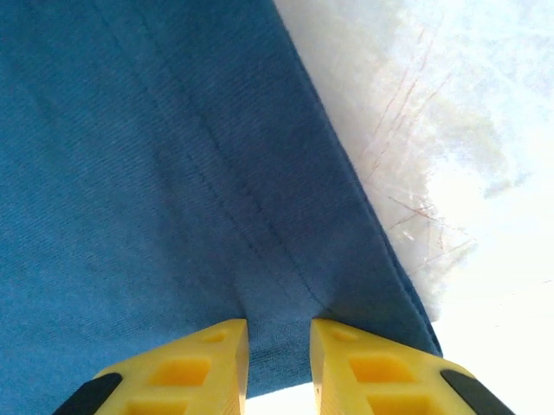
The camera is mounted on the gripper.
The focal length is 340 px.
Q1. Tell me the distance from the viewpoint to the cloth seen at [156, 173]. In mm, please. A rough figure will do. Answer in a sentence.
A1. From the look of it, the cloth seen at [156, 173] is 73 millimetres from the camera.

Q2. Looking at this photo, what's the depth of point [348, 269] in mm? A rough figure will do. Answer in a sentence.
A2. The z-distance from the camera to point [348, 269] is 77 millimetres.

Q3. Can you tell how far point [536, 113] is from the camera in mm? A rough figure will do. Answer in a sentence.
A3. The scene depth at point [536, 113] is 63 millimetres.

